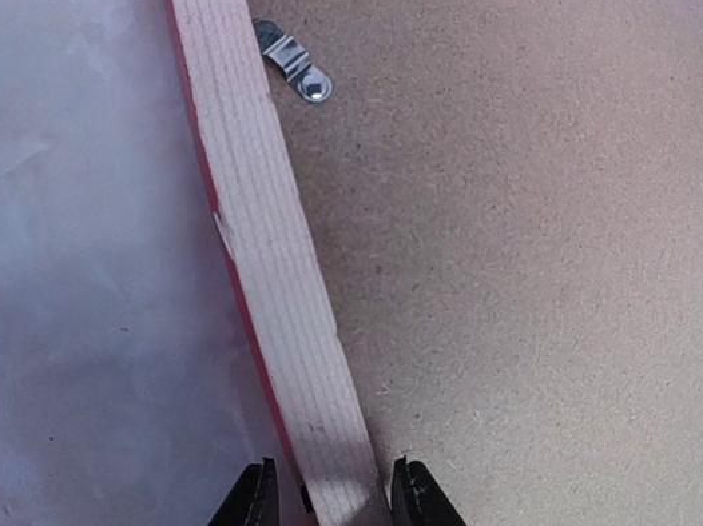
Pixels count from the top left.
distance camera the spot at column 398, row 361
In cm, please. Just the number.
11.0
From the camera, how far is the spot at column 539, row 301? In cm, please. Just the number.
12.2
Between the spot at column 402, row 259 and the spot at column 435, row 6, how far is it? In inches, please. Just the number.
2.8
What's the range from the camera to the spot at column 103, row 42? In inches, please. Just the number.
3.7
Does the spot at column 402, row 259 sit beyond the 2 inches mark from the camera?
Yes
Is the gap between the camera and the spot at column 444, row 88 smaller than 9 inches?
Yes
